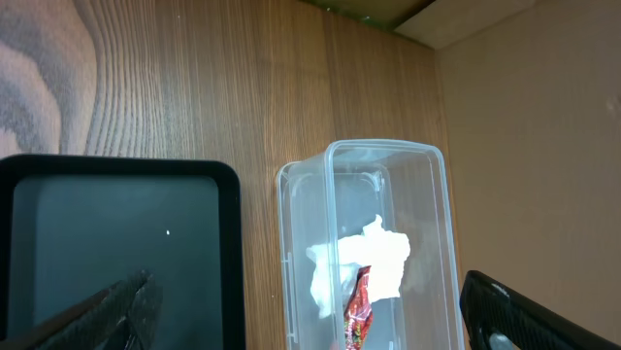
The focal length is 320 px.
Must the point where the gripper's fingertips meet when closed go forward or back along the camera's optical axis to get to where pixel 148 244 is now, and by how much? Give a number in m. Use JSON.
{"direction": "forward", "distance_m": 0.204}

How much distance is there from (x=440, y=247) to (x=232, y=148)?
29.0 centimetres

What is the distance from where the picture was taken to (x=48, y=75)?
0.905 feet

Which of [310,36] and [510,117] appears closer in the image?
[310,36]

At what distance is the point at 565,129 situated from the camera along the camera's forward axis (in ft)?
1.456

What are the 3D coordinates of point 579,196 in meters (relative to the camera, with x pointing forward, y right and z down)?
(0.430, 0.371, 0.029)

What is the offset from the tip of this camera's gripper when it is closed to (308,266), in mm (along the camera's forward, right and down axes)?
(273, -3, 72)

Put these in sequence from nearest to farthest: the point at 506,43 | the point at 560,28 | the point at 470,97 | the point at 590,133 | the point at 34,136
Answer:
the point at 34,136, the point at 590,133, the point at 560,28, the point at 506,43, the point at 470,97

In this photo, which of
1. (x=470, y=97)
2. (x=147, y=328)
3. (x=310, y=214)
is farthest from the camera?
(x=470, y=97)

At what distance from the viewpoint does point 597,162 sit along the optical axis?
0.415m

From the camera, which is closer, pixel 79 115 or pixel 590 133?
pixel 79 115

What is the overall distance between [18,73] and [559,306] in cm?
68.8

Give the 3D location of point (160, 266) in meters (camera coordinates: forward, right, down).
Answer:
(0.302, -0.145, 0.087)

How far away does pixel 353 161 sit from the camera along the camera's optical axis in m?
0.420

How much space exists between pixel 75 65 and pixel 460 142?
22.39 inches

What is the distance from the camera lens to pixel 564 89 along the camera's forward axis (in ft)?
1.460

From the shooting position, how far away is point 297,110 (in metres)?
0.417

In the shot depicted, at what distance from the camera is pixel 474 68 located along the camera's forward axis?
550 mm

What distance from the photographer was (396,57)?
545 mm

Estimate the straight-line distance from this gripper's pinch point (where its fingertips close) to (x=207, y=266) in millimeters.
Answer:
261

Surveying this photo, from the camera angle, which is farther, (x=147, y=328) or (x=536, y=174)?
(x=536, y=174)

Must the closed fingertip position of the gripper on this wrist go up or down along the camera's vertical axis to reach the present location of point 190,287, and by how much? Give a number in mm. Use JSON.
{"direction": "down", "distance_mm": 78}

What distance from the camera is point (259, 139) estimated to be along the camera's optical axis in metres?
0.382

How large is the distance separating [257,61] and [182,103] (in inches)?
4.40

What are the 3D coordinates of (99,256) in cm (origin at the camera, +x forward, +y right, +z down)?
(27.7, -18.8, 7.1)

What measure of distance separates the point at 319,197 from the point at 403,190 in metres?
0.184

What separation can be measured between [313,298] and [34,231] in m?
0.272
